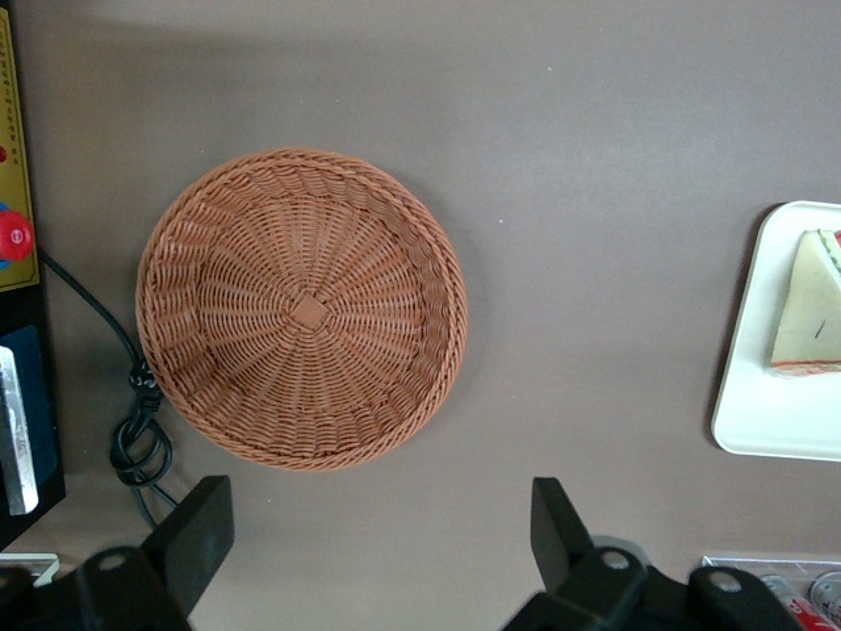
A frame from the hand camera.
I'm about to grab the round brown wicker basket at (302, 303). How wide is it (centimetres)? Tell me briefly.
Close to 29.0 cm.

